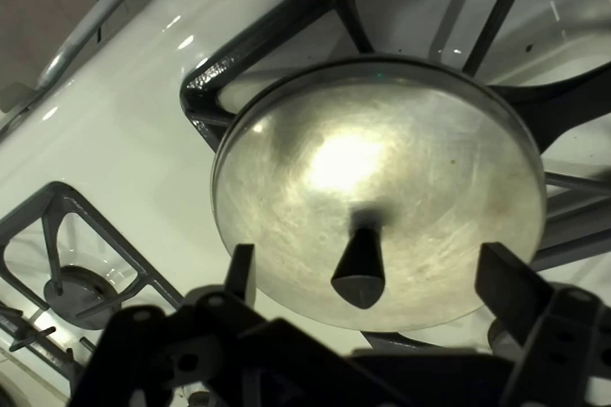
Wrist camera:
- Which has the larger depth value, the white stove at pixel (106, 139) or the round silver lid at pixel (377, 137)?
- the white stove
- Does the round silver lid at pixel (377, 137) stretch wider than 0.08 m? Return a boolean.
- true
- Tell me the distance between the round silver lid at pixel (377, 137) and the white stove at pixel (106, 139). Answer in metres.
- 0.243 m
